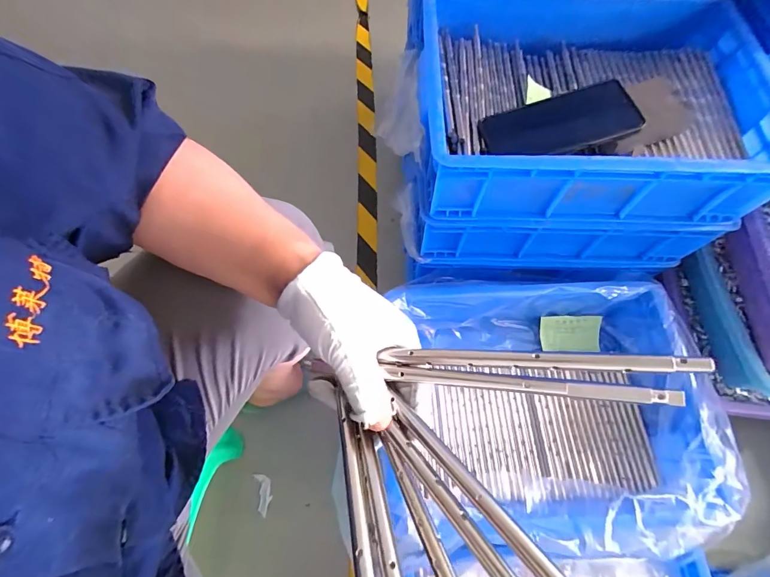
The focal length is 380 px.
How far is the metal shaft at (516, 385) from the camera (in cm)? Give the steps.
Edges: (383, 372), (684, 399)
Physical size ≈ 16.5 cm
Size in the image = √((684 - 383)² + (399 - 372)²) = 302 px
Distance = focal length · physical size / size in the image = 380 · 16.5 / 302 = 20.8 cm
